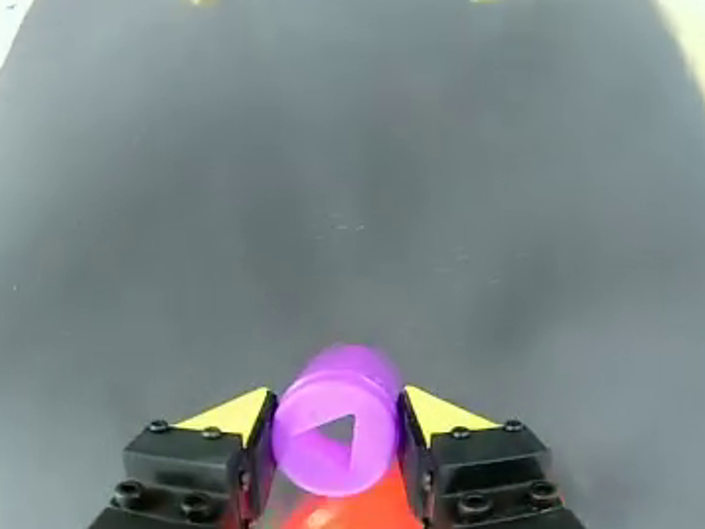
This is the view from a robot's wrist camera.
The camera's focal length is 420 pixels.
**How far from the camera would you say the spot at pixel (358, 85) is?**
Roughly 24.7 cm

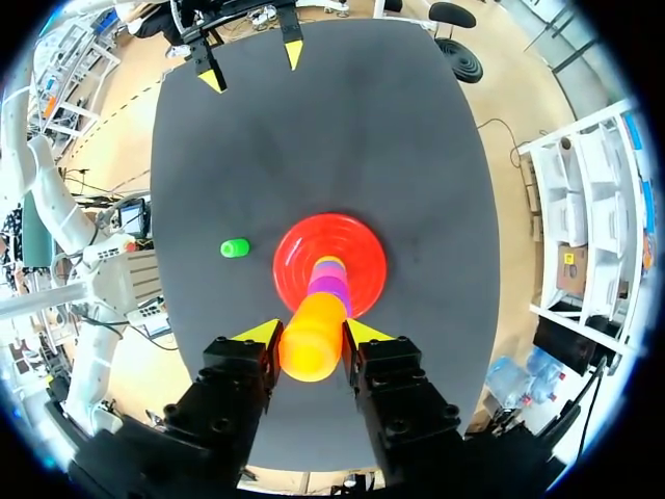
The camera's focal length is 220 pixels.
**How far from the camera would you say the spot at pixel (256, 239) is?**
Roughly 34.5 cm

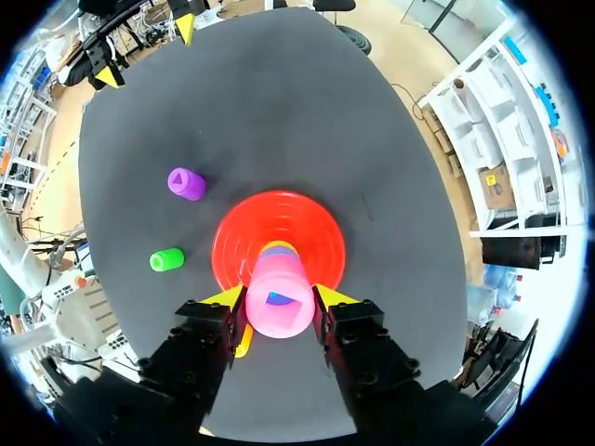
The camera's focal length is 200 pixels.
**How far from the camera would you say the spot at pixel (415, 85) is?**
Roughly 107.0 cm

